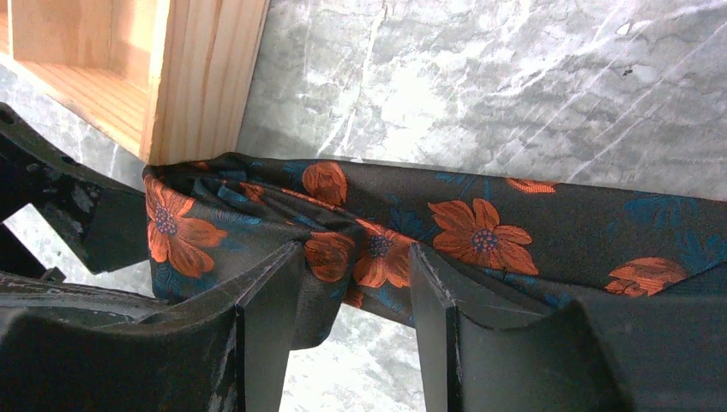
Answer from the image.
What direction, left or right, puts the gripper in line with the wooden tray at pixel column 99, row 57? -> Left
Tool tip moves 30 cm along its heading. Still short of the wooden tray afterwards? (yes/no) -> No
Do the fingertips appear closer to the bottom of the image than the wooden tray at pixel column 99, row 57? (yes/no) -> Yes
